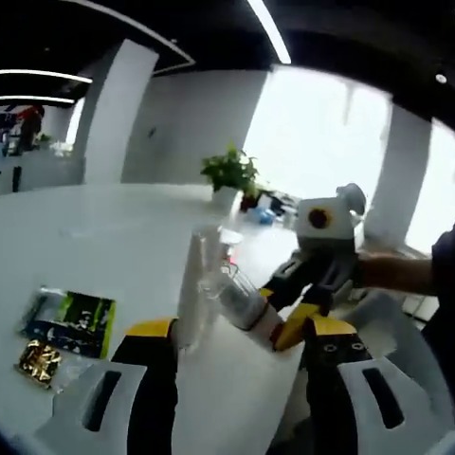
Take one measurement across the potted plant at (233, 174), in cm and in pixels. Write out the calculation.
Actual span ≈ 26.6 cm
Endpoints: (212, 186), (253, 164)
Span in the image = √((253 − 212)² + (186 − 164)²) = 47 px
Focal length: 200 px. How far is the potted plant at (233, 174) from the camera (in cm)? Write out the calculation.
Distance from the camera = focal length × actual span ÷ span in the image = 200 × 26.6 ÷ 47 = 113.2 cm
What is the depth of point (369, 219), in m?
2.053
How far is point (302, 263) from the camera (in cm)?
21.6
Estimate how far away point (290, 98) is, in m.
2.122
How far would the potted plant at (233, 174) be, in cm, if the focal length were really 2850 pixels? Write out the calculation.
Distance from the camera = focal length × actual span ÷ span in the image = 2850 × 26.6 ÷ 47 = 1613.0 cm
